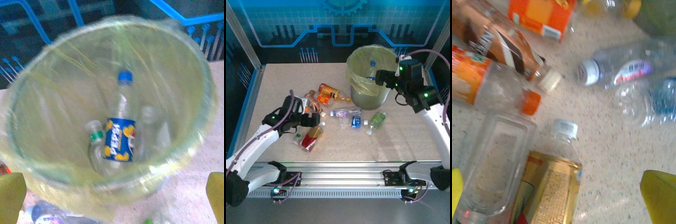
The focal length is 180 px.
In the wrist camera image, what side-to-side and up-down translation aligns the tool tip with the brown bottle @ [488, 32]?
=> Move 7.0 cm to the left and 6.0 cm up.
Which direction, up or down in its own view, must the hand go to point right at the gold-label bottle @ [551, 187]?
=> Head down to aim at the gold-label bottle @ [551, 187].
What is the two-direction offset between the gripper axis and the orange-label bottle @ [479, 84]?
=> Just 7.7 cm to the left and 1.1 cm up.
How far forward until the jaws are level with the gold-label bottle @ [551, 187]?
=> Looks like 5.6 cm.
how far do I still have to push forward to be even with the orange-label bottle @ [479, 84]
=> I'd say 11.6 cm.
